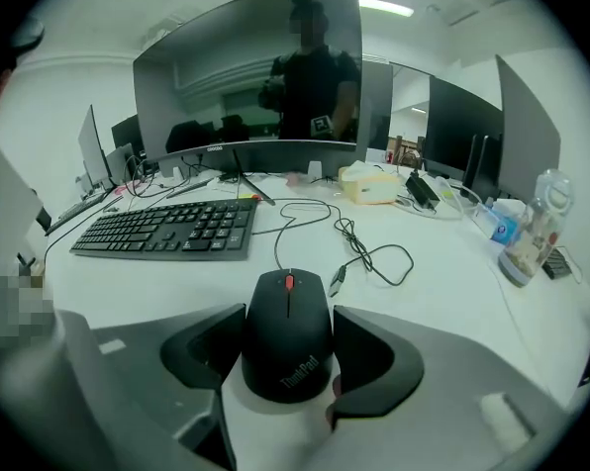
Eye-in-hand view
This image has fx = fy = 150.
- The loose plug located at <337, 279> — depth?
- around 13.3 centimeters
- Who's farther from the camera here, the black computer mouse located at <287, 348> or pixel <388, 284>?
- pixel <388, 284>
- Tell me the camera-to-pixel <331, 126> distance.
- around 23.5 centimeters
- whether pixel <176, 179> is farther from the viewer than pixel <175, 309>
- yep
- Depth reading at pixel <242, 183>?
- around 36.8 centimeters
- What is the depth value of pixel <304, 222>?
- around 23.2 centimeters
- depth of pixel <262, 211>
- around 25.7 centimeters
